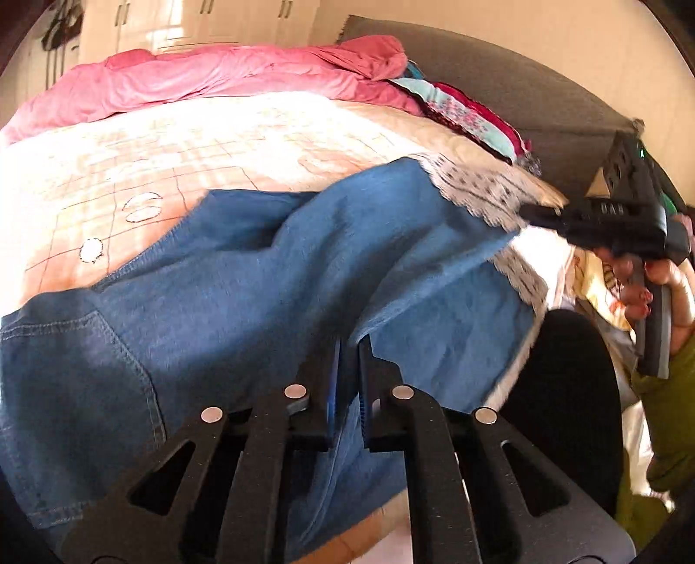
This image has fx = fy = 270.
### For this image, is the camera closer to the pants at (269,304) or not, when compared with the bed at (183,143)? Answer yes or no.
Yes

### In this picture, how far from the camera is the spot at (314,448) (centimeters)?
6.1 centimeters

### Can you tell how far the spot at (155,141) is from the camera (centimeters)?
29.0 centimeters

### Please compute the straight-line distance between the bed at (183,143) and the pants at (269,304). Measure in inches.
12.5 inches

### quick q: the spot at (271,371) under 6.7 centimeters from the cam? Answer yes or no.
No

